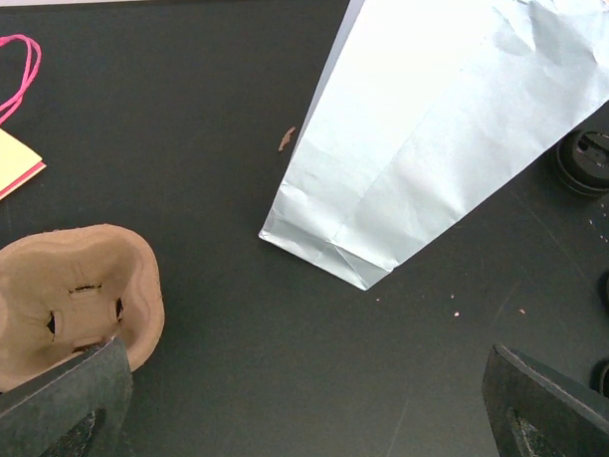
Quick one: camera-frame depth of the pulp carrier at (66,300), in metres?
0.280 metres.
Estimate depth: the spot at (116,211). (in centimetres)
34.2 centimetres.
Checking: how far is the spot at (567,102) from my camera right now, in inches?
6.5 inches.
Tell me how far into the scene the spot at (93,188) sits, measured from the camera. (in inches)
13.7 inches.
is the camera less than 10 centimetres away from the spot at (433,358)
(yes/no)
No.
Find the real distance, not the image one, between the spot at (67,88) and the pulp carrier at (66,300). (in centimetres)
23.4 centimetres.
